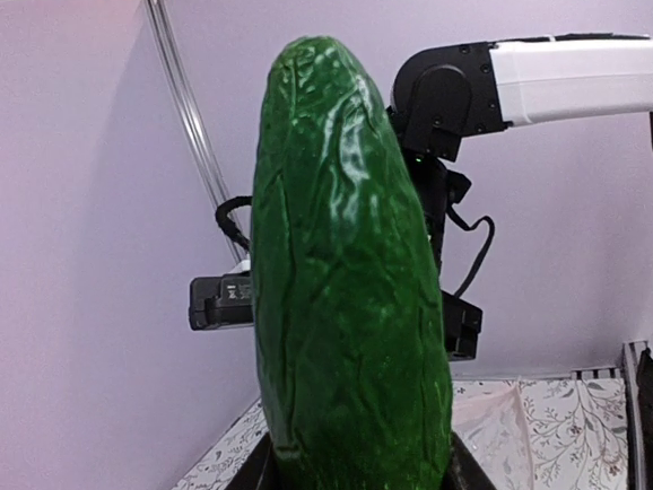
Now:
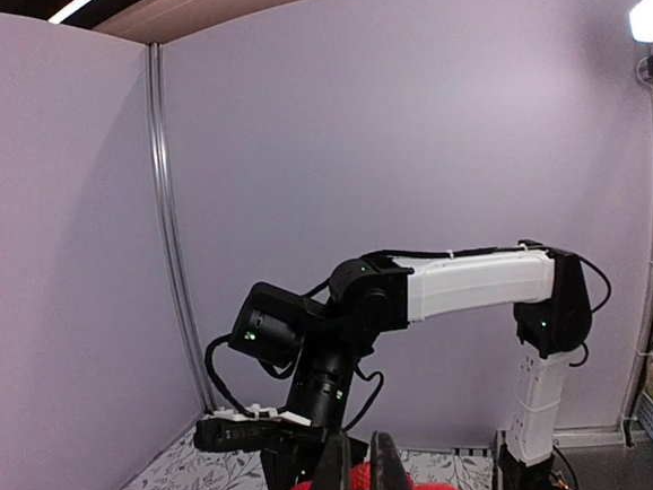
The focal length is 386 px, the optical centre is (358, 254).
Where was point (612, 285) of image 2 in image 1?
out of view
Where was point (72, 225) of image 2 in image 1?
[95, 185]
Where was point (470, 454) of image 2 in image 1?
[595, 376]
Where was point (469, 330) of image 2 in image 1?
[574, 213]
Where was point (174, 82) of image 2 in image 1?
[181, 21]
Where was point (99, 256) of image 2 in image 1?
[132, 213]
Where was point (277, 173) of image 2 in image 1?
hidden
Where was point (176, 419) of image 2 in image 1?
[253, 379]
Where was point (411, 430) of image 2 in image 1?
[522, 355]
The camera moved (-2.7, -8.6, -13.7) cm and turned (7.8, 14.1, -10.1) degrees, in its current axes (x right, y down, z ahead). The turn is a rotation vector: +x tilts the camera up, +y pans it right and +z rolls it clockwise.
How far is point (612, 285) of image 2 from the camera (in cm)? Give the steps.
Match in image 1: out of view, so can't triangulate
Estimated depth ≈ 60.8 cm
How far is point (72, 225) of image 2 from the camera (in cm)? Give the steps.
Match in image 1: (95, 185)
Lens distortion: too large to triangulate
Estimated depth ≈ 58.8 cm
